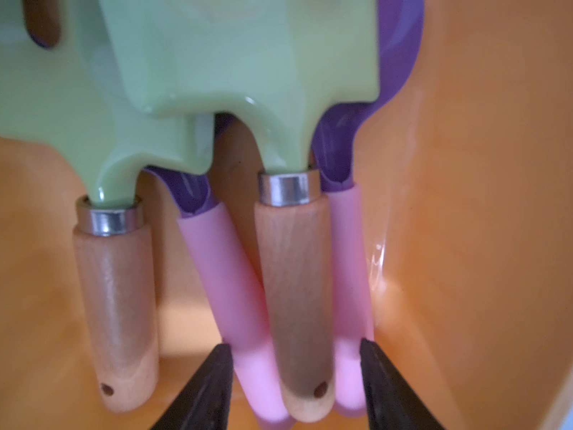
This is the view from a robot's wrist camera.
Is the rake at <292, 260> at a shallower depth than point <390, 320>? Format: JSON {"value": true}
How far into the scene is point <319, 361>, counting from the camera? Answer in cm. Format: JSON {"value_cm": 8.1}
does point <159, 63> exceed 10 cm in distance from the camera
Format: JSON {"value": false}
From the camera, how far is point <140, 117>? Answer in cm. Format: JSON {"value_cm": 6.5}
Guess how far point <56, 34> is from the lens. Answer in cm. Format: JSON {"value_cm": 6.4}
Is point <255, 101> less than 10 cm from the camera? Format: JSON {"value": true}
